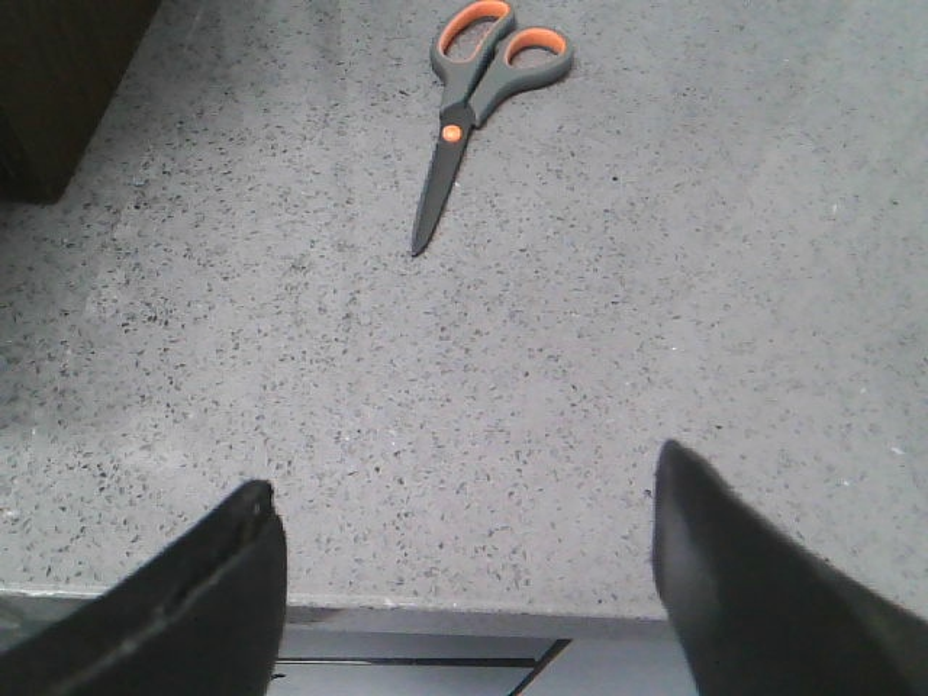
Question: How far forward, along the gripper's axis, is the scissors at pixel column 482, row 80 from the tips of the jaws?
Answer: 319 millimeters from the fingertips.

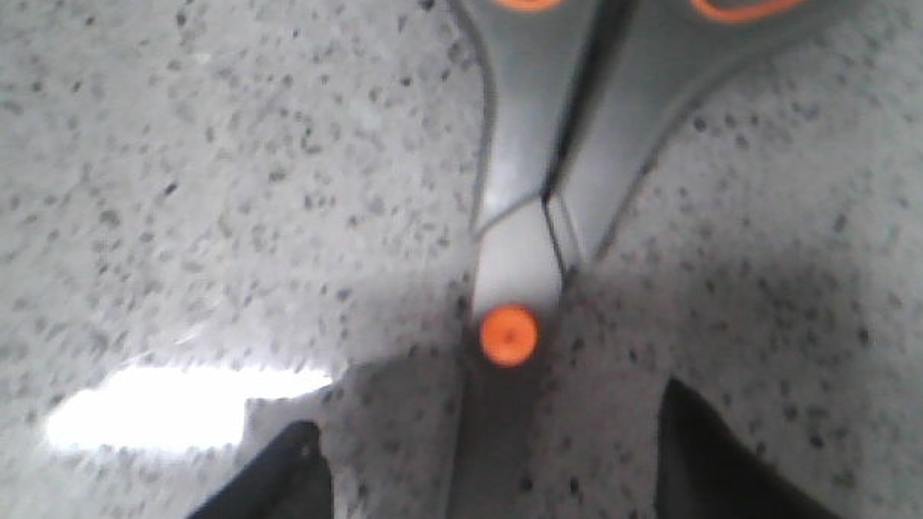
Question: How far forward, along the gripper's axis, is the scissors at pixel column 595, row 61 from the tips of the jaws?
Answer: 35 millimeters from the fingertips.

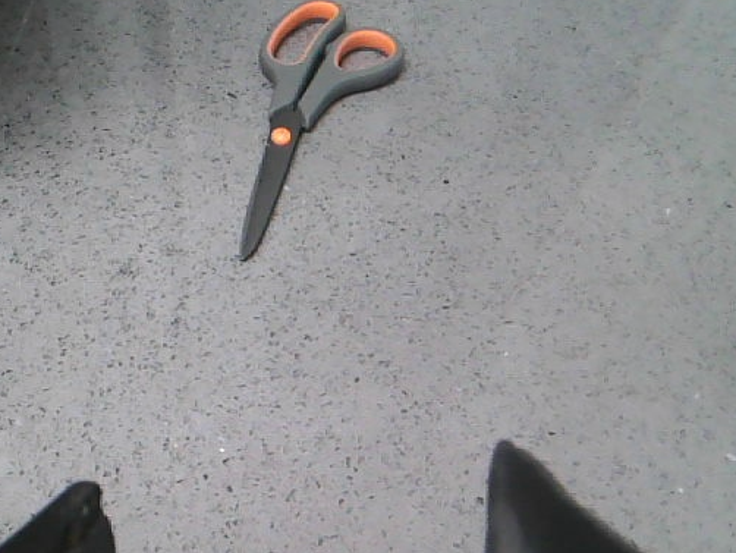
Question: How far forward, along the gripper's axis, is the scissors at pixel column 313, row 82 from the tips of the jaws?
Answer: 320 millimeters from the fingertips.

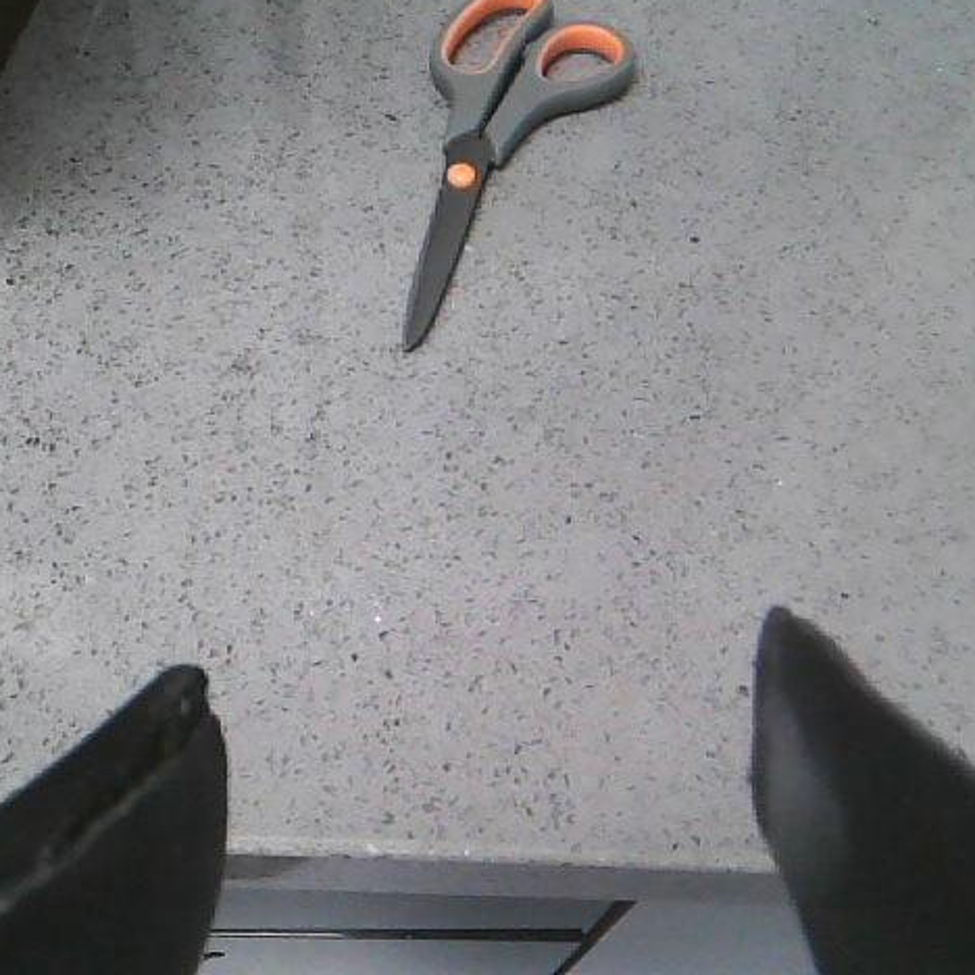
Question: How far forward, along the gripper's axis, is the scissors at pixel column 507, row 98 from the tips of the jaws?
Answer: 321 millimeters from the fingertips.

